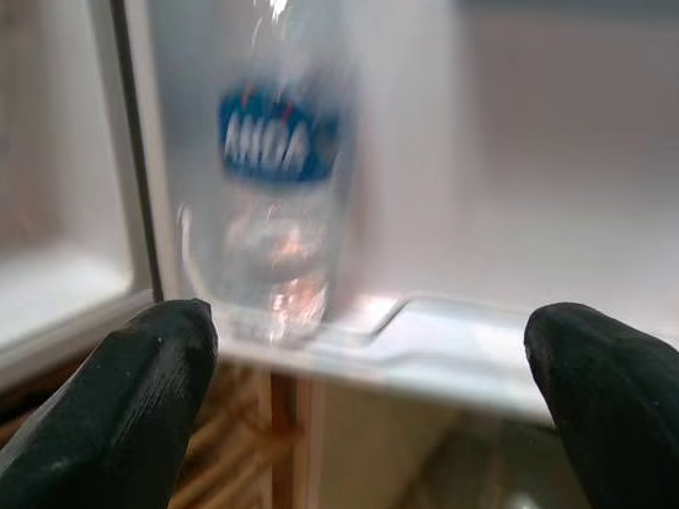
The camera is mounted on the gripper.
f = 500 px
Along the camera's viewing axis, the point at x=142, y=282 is 0.364 metres out.
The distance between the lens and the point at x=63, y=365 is 0.327 metres.
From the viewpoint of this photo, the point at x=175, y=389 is 0.076 metres away.
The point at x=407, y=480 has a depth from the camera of 0.854 metres.
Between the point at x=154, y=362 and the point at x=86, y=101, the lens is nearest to the point at x=154, y=362.
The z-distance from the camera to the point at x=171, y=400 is 0.074 metres.
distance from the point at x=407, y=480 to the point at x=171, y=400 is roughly 0.874 metres
